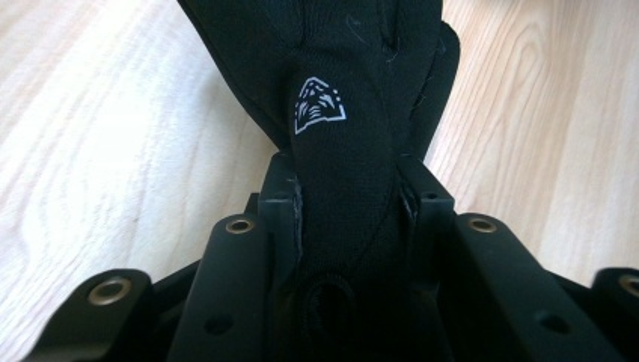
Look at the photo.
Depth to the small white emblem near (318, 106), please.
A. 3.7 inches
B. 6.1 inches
A.
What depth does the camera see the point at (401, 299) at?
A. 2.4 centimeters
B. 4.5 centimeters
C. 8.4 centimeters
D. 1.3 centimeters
C.
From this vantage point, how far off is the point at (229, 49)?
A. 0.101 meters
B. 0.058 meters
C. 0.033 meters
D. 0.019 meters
A.
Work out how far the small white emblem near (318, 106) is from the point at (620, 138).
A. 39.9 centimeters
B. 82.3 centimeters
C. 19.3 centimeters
C.
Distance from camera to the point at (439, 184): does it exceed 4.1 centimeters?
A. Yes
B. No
A.
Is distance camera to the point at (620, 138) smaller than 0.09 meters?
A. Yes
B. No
B.
